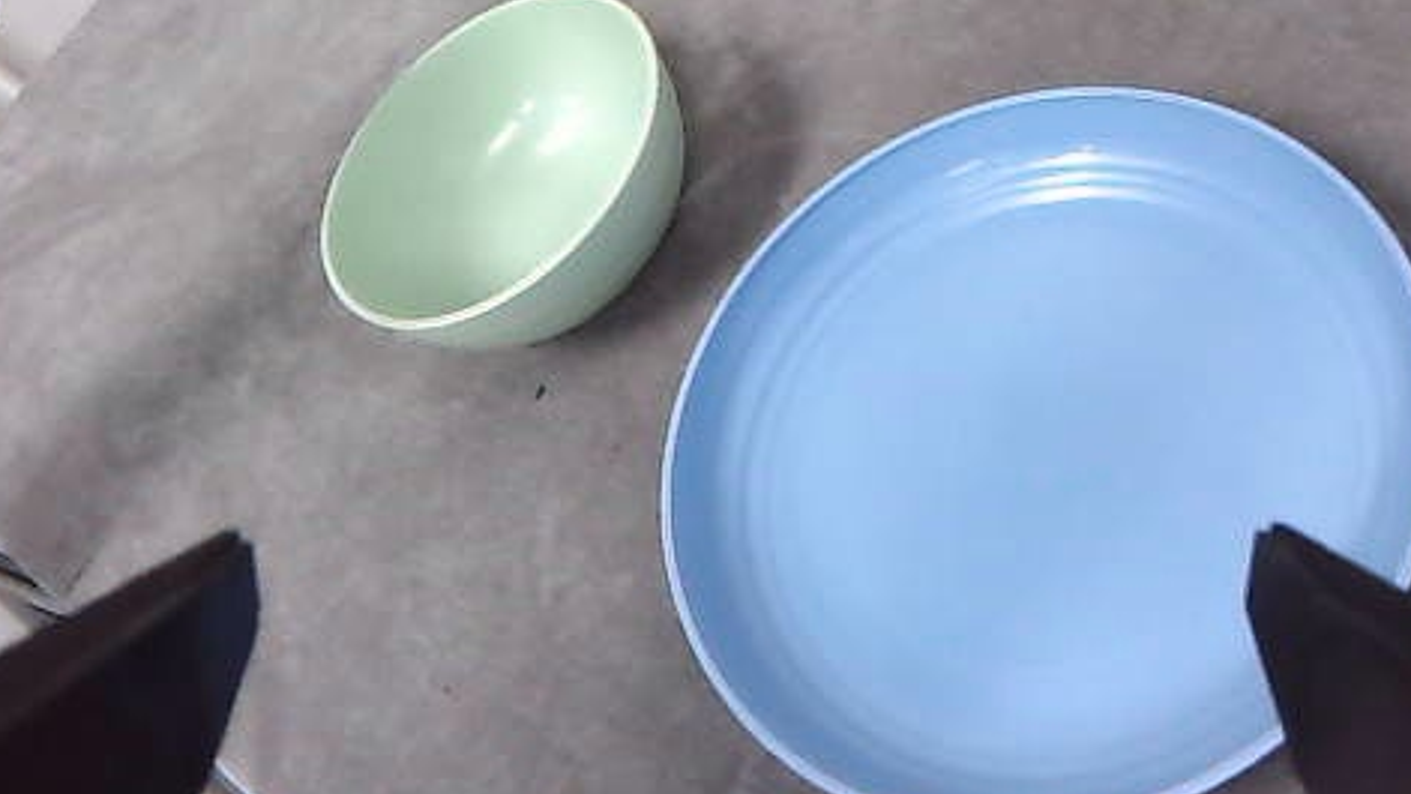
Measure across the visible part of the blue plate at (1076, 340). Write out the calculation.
Physical size ≈ 19.5 cm
Edges: (796, 768), (1301, 148)
Size in pixels = √((1301 − 796)² + (768 − 148)²) = 800 px
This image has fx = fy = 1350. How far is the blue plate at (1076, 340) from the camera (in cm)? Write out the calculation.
Distance from the camera = focal length × physical size / size in pixels = 1350 × 19.5 / 800 = 32.9 cm
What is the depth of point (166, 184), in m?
0.641
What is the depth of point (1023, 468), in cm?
34.9
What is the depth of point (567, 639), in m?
0.396
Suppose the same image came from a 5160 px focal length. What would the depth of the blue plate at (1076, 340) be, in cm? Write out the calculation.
Distance from the camera = focal length × physical size / size in pixels = 5160 × 19.5 / 800 = 125.8 cm
